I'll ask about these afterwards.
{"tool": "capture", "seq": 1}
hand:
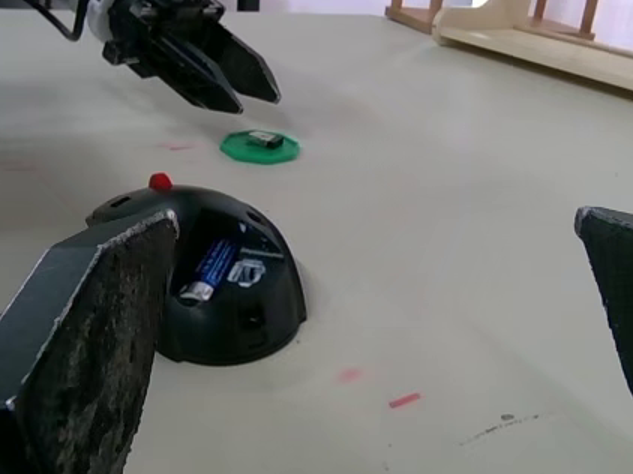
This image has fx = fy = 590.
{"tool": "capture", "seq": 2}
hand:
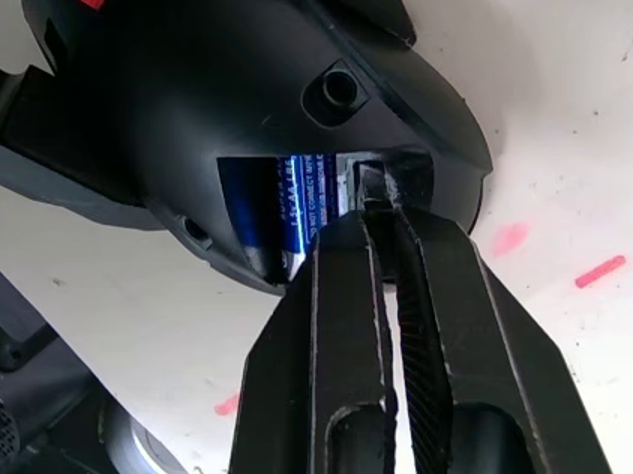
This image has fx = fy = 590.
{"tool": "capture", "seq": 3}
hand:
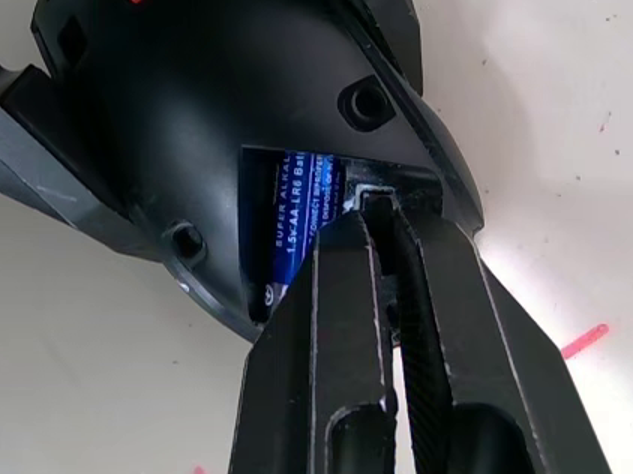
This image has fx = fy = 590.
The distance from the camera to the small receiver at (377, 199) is 4.3 inches.
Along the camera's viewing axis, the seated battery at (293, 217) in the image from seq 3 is 4.5 inches out.
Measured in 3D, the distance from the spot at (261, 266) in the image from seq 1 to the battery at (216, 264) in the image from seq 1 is 0.6 inches.
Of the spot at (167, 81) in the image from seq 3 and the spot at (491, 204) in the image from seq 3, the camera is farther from the spot at (491, 204) in the image from seq 3.
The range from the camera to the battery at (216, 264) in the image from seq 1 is 8.1 inches.
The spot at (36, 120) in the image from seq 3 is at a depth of 4.1 inches.
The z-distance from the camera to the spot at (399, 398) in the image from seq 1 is 7.4 inches.
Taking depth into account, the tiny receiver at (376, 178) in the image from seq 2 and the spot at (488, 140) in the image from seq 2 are 1.1 inches apart.
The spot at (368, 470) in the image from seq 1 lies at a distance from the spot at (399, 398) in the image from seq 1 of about 1.2 inches.
